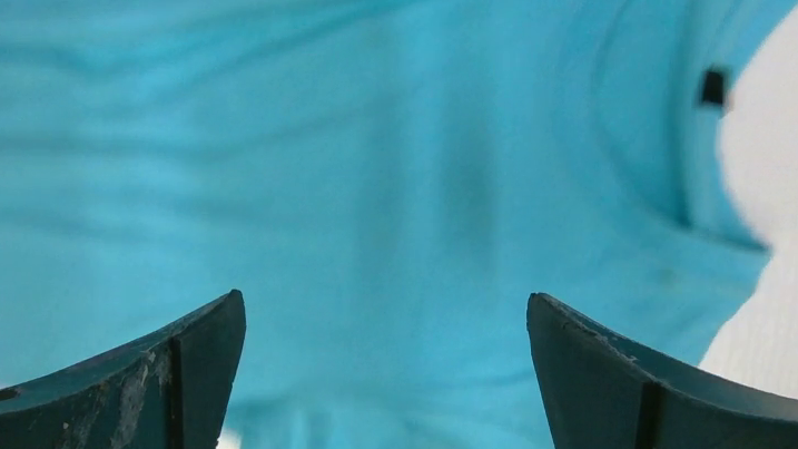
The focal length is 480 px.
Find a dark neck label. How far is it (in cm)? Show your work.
Location: (712, 87)
Edges: (713, 69), (713, 105)
Size in pixels = 105 − 69 = 36 px
Physical size ≈ 1.6 cm
Depth = focal length × physical size ÷ size in pixels = 480 × 1.6 ÷ 36 = 21.3 cm
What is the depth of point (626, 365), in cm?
8.9
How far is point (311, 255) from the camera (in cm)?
26.0
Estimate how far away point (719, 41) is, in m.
0.219
